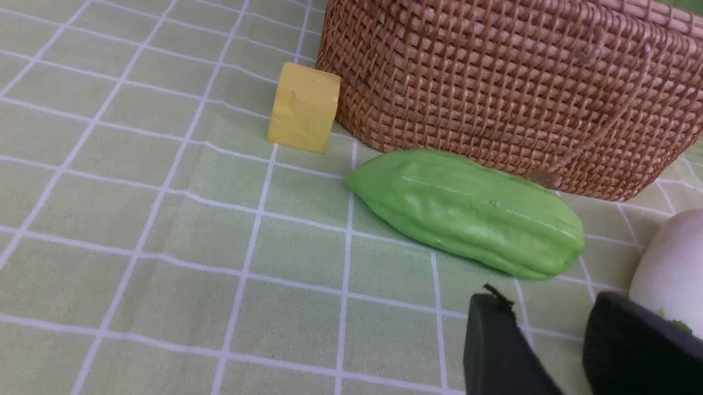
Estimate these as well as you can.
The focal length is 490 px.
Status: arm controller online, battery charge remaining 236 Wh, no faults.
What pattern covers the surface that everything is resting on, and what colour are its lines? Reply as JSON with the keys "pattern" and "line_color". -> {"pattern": "grid", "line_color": "pale lavender"}
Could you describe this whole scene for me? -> A long green vegetable-like object and a small yellow block lie in front of a woven brown container on a gray-green surface with a grid of pale lines. A rounded, pale pinkish object is partly visible at the right edge, and dark gripper fingers reach in from the bottom right.
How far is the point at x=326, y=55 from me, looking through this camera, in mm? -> 313
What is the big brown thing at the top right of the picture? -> It looks like a woven basket.
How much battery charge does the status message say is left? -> The status message says 236 Wh of battery charge is left.
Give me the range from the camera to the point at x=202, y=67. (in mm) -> 316
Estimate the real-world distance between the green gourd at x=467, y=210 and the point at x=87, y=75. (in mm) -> 223
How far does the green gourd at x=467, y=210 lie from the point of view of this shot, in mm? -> 243
